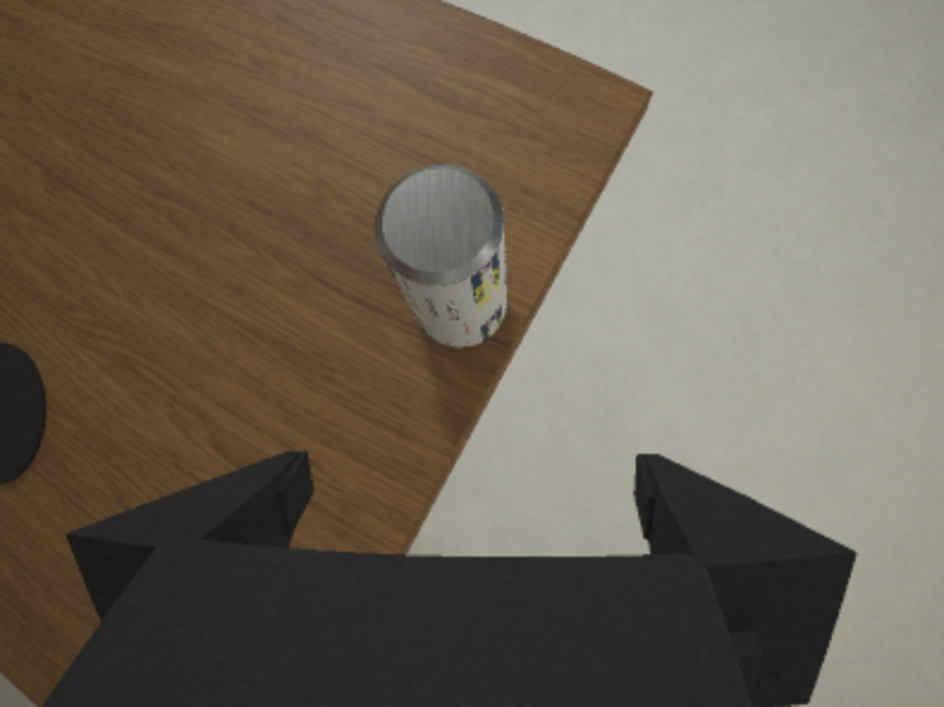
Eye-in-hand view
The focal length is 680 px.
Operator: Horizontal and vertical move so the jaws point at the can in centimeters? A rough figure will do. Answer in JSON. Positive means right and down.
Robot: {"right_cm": -2, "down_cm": -3}
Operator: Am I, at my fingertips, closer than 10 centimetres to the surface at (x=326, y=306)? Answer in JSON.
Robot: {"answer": false}
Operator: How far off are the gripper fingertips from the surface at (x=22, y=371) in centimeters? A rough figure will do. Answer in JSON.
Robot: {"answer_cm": 40}
